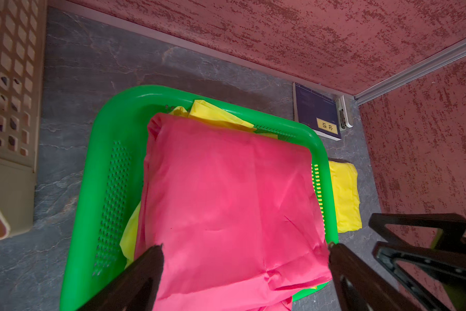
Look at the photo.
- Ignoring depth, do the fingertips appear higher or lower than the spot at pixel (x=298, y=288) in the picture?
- The fingertips are higher in the picture.
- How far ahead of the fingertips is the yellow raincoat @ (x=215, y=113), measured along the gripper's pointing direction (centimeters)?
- I'd say 18.9 cm.
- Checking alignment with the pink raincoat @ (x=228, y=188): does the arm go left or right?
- Left, no doubt.
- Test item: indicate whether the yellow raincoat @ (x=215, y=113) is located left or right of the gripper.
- I'm going with left.
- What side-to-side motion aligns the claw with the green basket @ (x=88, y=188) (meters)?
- From here, 0.151 m to the left.
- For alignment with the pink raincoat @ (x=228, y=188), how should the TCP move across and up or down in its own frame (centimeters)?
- It's 2.3 cm to the left and 4.7 cm down in the gripper's frame.
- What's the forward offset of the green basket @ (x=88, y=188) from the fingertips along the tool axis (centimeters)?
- Estimated 7.2 cm.
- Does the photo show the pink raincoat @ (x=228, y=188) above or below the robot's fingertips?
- In the photo, the pink raincoat @ (x=228, y=188) is above the robot's fingertips.
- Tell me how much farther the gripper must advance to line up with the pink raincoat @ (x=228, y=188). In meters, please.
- 0.115 m along the approach axis.
